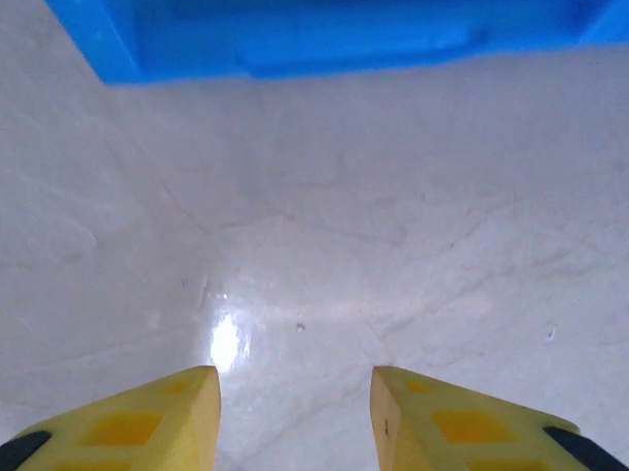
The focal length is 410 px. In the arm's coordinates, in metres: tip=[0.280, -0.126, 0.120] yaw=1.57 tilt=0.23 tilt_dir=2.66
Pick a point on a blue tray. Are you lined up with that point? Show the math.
Blue tray: pixel (139, 33)
Going straight down, the gripper lands at: (269, 255)
Offset right in the image ≈ -0.037 m
Offset up in the image ≈ 0.084 m
Image right, in the arm's axes = (cos(yaw), sin(yaw)) = (cos(1.57), sin(1.57)) = (0.001, 1.000)
Image up, in the arm's axes = (-sin(yaw), cos(yaw)) = (-1.000, 0.001)
Move = offset right × image right + offset up × image up = -0.037 × (0.001, 1.000) + 0.084 × (-1.000, 0.001) = (-0.084, -0.037) m
New position = tip + move = (0.280, -0.126) + (-0.084, -0.037) = (0.196, -0.163) m
Length of the move = √((-0.084)² + (-0.037)²) = 0.092 m
Lined up (within 0.02 m)? 0.092 ≥ 0.02, so no
